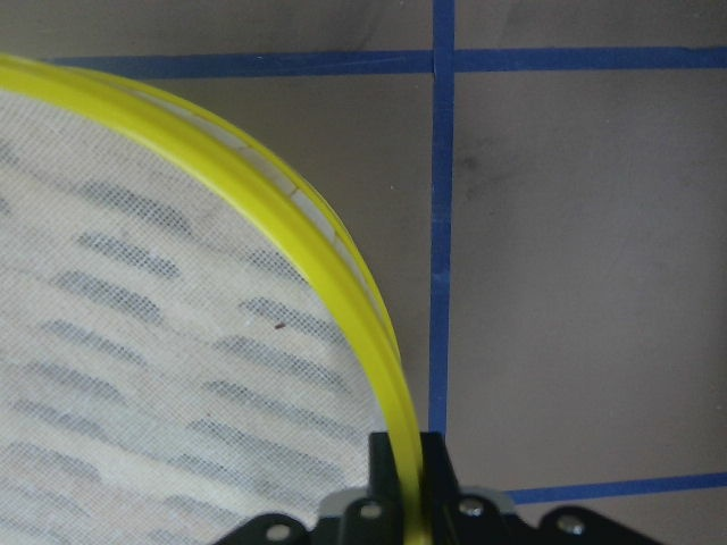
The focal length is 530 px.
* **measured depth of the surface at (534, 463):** 30.2 cm
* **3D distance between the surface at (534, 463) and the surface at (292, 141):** 22.3 cm
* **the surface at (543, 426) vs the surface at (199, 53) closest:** the surface at (199, 53)
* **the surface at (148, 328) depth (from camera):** 14.8 cm
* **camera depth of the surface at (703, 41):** 24.9 cm
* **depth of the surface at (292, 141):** 24.6 cm
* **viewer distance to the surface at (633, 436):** 30.3 cm
